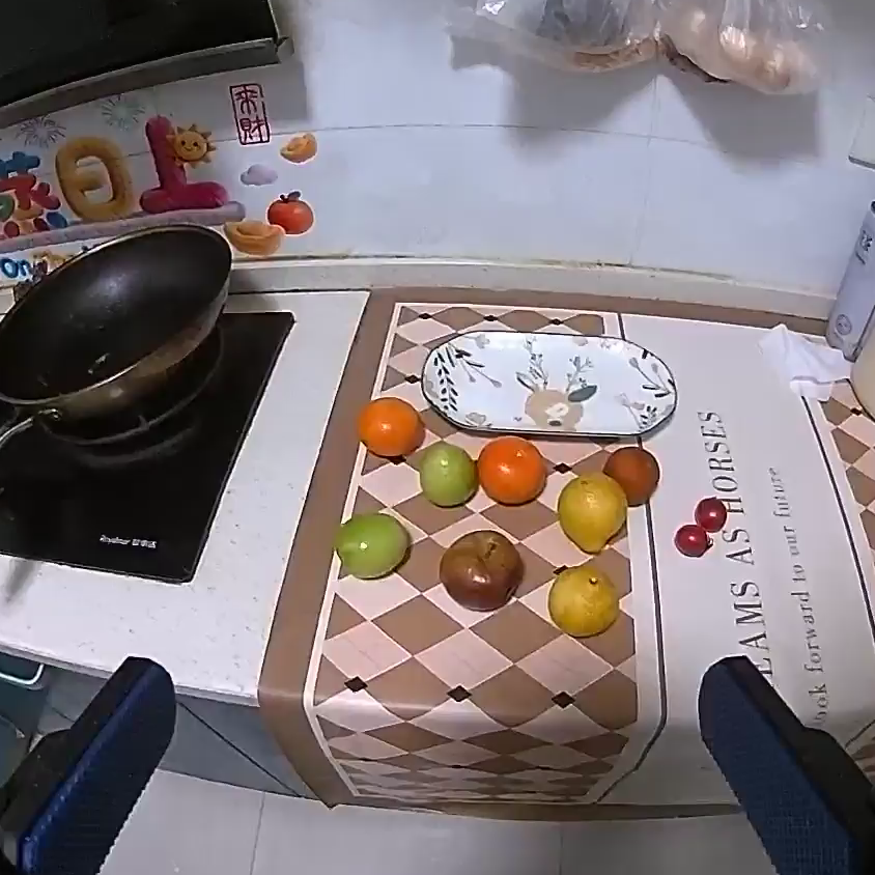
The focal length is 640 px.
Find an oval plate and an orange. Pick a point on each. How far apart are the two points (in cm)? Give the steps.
Oval plate: at (485, 380), depth ~ 70.2 cm
Orange: at (509, 464), depth ~ 57.5 cm
Difference in the image plane ~ 9.6 cm
Depth difference = 70.2 - 57.5 = 12.7 cm
Straight-line distance = sqrt(difference in the image plane**2 + depth difference**2) = sqrt(9.6**2 + 12.7**2) = 15.9 cm
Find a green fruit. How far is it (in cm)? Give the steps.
Position in the image: (370, 544)
Edge pixels: (335, 545), (408, 545)
Size in pixels = 408 - 335 = 73 px
True size ~ 6.3 cm
Distance = focal length * true size / size in pixels = 640 * 6.3 / 73 = 55.2 cm
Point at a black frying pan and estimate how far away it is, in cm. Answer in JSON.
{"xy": [106, 329], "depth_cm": 71.0}
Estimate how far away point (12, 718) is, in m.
1.105
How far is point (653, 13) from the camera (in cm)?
47.7
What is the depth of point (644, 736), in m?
0.474
